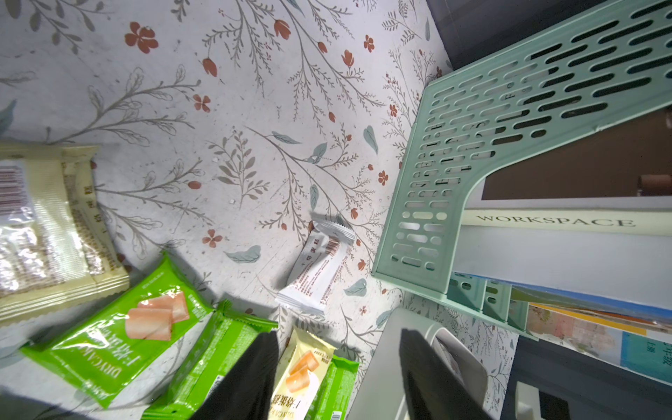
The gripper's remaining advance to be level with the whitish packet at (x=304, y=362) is 6.6 centimetres.
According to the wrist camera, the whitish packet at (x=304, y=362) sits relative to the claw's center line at 11.8 centimetres down.
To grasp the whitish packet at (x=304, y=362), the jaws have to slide left.
